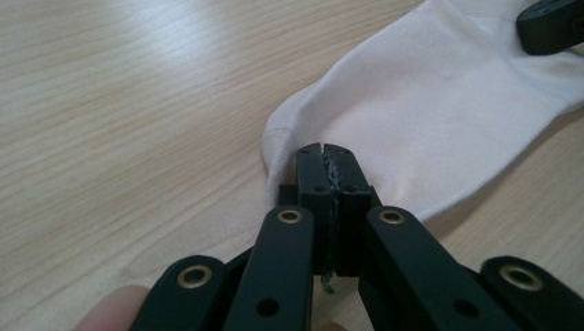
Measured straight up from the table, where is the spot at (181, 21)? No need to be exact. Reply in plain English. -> Its height is 0 centimeters.
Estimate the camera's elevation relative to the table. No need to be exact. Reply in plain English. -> It's 10 centimeters up.
